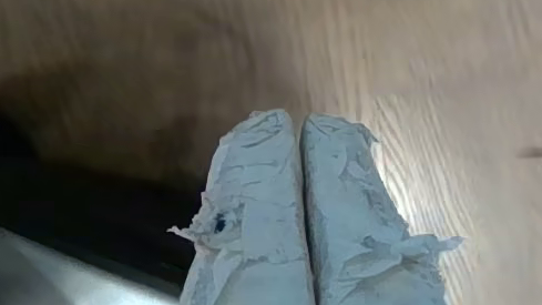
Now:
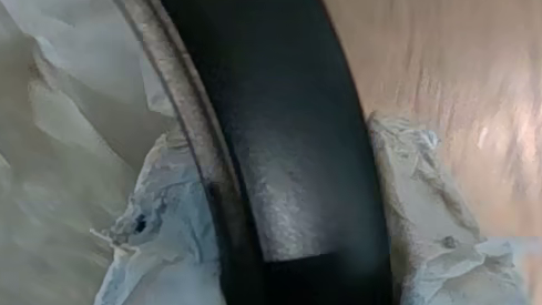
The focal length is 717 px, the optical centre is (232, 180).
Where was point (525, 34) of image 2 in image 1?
out of view
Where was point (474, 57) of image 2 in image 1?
out of view
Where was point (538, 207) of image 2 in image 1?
out of view
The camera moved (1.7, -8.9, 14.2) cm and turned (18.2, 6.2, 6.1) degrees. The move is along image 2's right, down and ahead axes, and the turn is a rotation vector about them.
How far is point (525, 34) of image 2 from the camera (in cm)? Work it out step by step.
In image 1: out of view, so can't triangulate
Depth ≈ 43.6 cm
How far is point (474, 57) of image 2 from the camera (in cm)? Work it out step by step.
In image 1: out of view, so can't triangulate
Depth ≈ 43.7 cm
